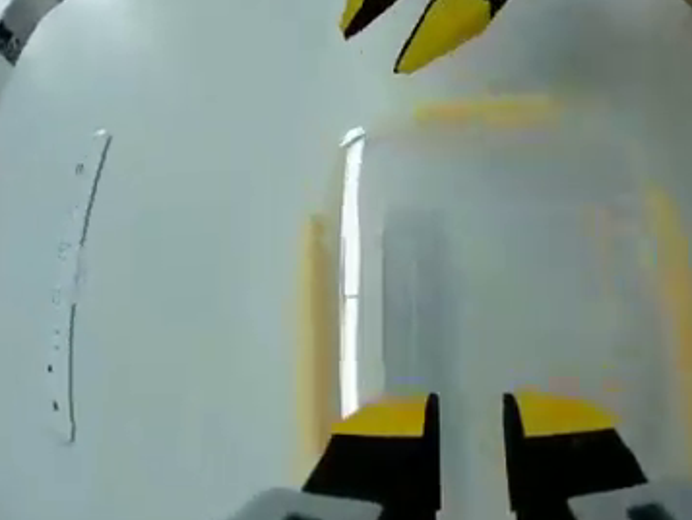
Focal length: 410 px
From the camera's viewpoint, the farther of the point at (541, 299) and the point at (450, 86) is the point at (450, 86).
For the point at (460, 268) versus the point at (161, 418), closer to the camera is the point at (460, 268).
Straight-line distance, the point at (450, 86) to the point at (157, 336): 10.8 inches.
